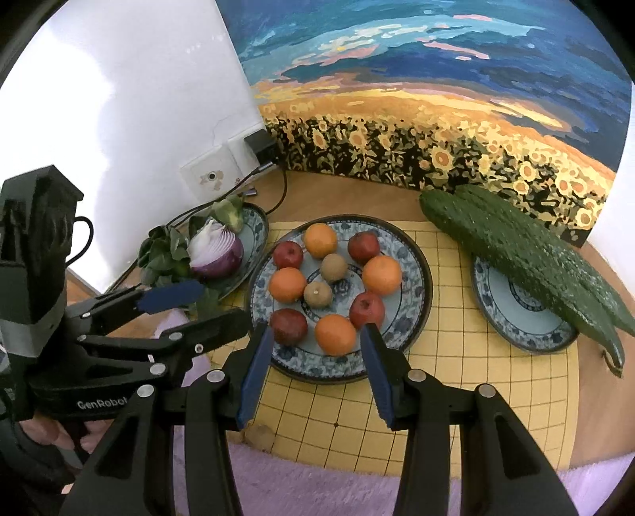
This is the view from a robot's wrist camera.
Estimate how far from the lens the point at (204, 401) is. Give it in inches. 2.4 inches
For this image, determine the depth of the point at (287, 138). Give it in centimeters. 35.1 centimeters
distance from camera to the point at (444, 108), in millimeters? 188 millimeters
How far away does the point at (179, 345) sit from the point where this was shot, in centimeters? 9.6 centimeters
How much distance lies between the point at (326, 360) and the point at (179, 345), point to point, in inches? 5.0 inches
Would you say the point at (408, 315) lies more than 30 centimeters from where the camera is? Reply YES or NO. NO
